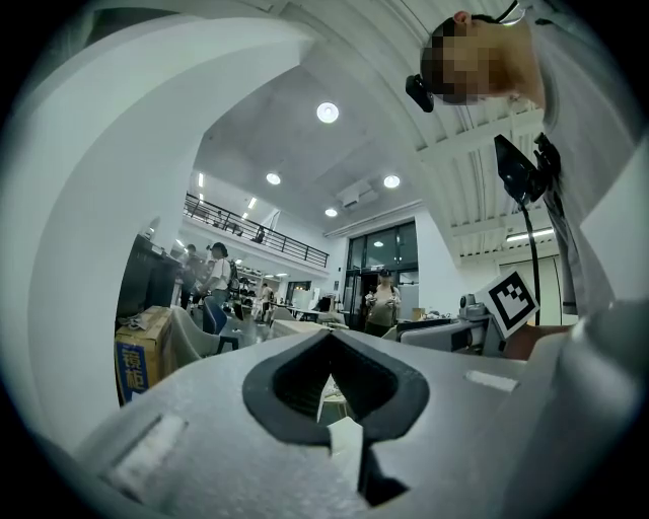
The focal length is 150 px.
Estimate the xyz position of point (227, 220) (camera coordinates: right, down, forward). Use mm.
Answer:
(-3659, -1290, 5005)

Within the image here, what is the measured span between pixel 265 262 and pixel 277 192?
2.84 m

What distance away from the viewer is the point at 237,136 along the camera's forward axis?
3.65m

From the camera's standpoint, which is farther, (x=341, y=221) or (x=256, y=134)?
(x=341, y=221)

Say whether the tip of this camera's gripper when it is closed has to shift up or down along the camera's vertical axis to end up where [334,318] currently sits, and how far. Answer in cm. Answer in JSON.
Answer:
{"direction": "down", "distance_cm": 194.7}

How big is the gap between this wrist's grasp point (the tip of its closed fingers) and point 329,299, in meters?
5.96

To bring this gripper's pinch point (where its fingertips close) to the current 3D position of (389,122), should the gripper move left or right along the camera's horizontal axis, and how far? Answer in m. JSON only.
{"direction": "right", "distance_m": 0.509}

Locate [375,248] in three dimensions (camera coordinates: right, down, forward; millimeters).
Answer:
(2049, -268, 6190)

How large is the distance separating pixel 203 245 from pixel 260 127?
4.20m

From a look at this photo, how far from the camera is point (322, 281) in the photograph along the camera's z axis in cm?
704.8

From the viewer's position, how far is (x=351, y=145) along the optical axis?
3.92m

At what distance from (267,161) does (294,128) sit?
156.8 centimetres

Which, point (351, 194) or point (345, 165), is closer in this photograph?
point (345, 165)

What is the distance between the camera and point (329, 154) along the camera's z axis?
168.80 inches

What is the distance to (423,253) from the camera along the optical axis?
4.42 meters

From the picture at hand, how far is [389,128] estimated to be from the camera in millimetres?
1008

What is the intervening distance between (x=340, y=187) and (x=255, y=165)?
3.18 metres

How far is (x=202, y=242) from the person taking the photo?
4345 millimetres

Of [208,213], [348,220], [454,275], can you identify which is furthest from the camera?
[348,220]

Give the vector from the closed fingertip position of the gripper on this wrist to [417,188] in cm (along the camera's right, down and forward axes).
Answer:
(105.9, -84.7, 144.9)

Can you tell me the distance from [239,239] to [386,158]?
18.369 feet

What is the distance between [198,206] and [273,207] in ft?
9.67

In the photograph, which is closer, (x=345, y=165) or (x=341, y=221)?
(x=345, y=165)

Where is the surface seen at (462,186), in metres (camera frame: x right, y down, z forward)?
(1.850, -0.943, 1.554)

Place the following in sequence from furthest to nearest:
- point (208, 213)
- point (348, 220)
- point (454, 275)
point (348, 220) → point (208, 213) → point (454, 275)

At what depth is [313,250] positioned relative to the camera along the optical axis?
698.0cm

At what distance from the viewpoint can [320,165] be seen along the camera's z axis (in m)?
4.68
